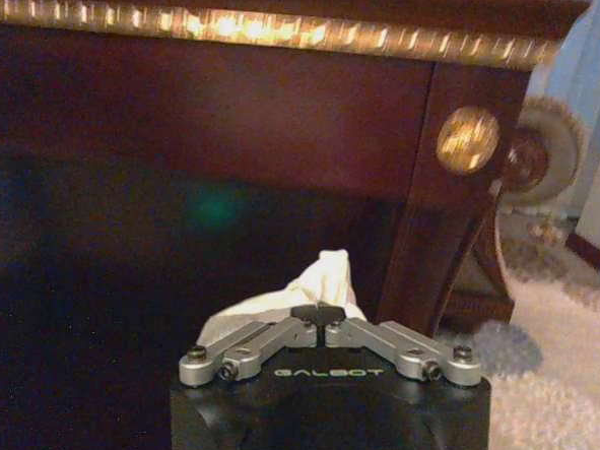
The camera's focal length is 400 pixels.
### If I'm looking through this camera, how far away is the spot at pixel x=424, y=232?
Roughly 0.374 metres

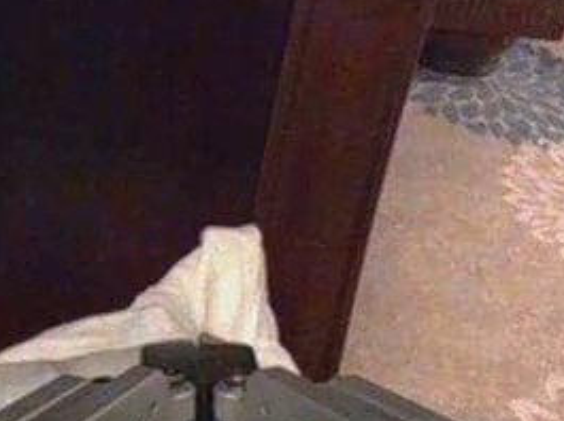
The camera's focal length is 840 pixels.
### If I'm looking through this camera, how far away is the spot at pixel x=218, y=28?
Roughly 0.399 metres

